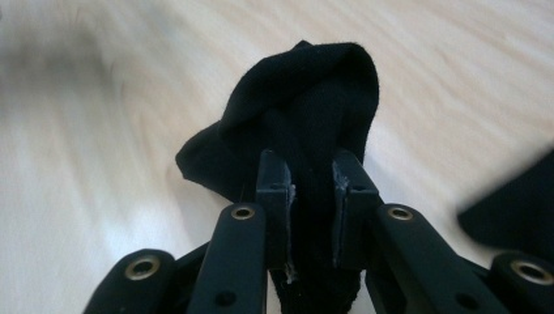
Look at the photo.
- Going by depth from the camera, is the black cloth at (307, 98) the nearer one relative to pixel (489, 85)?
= Yep
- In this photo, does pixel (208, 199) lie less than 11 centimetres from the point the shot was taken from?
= Nope
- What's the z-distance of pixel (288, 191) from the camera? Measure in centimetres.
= 7.2
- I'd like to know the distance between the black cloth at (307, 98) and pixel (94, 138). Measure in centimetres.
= 16.9
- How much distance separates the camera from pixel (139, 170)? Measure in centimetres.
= 17.6
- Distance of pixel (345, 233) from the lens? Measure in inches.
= 2.9
